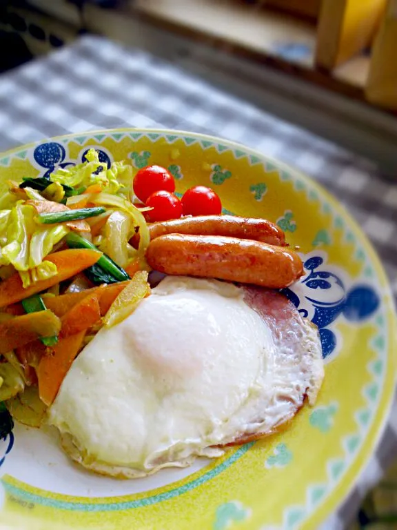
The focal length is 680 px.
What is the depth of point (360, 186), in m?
0.287
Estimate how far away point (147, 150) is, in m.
0.429
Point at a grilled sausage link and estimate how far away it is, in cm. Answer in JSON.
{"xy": [222, 228], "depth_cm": 36.6}
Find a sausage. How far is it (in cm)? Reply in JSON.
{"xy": [225, 259], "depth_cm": 35.0}
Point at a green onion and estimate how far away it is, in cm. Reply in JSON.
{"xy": [70, 215], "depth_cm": 34.9}
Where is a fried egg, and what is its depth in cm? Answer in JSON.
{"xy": [186, 378], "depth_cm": 31.8}
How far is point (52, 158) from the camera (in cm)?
42.1
